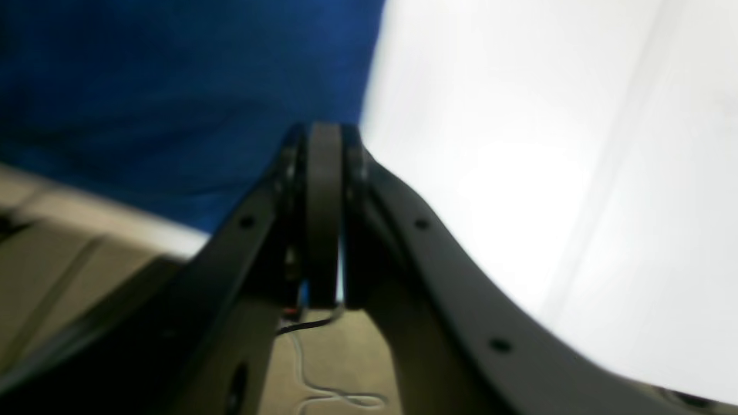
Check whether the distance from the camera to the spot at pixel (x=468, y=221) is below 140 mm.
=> No
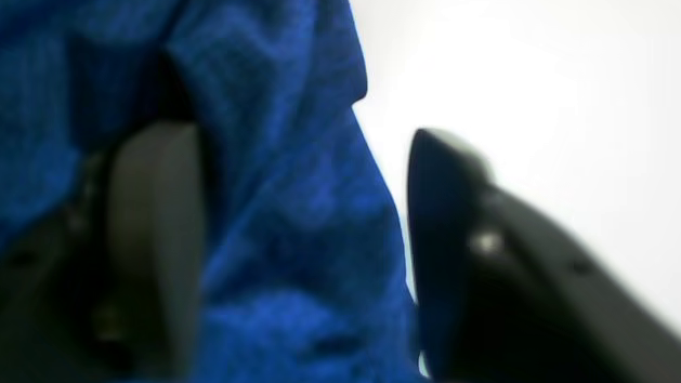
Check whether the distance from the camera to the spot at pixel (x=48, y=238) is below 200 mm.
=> Yes
